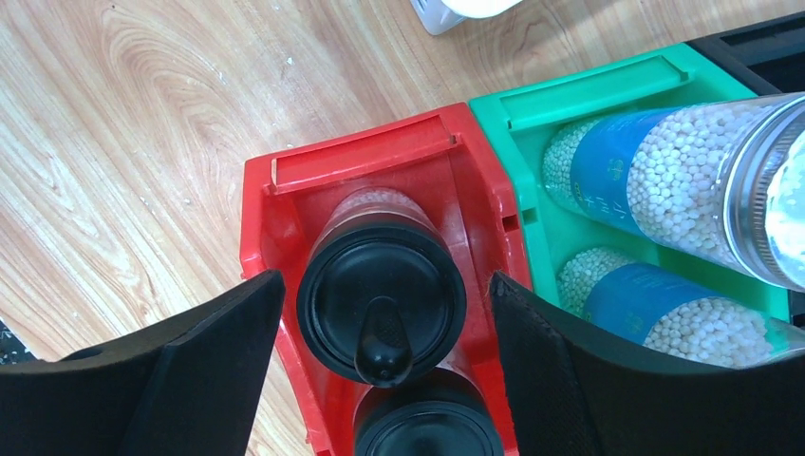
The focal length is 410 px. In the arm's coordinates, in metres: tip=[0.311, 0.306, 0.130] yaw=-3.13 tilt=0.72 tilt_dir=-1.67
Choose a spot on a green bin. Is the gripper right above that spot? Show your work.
Green bin: at (608, 85)
Going straight down, the gripper lands at: (382, 279)
Offset right in the image: about 0.121 m
Offset up in the image: about 0.082 m
Image right, in the arm's axes = (cos(yaw), sin(yaw)) = (cos(-3.13), sin(-3.13)) = (-1.000, -0.012)
Image up, in the arm's axes = (-sin(yaw), cos(yaw)) = (0.012, -1.000)
Move = offset right * image right + offset up * image up = 0.121 * (-1.000, -0.012) + 0.082 * (0.012, -1.000) = (-0.120, -0.083) m
Target = tip + move = (0.311, 0.306) + (-0.120, -0.083) = (0.191, 0.223) m
Length of the move = sqrt((-0.120)^2 + (-0.083)^2) = 0.146 m
Lined up (within 0.02 m)? 0.146 >= 0.02, so no
